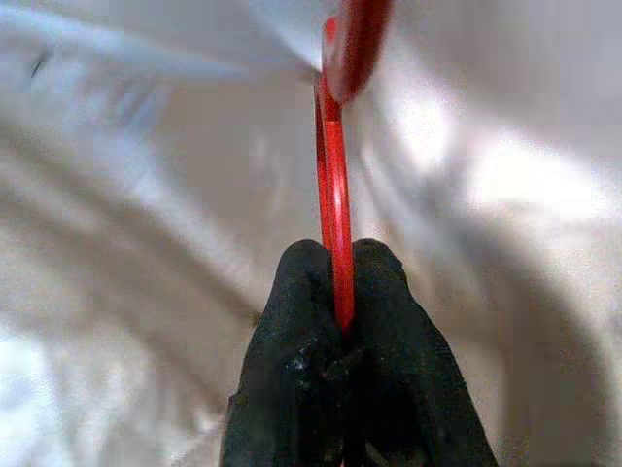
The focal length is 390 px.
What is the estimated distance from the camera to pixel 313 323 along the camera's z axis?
6.6cm

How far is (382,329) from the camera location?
0.215ft

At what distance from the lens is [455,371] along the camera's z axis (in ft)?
0.200

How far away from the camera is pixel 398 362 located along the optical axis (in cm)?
6.1

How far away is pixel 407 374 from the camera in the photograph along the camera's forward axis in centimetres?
5.9

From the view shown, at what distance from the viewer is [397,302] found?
2.72 inches

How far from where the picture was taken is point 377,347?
64 mm
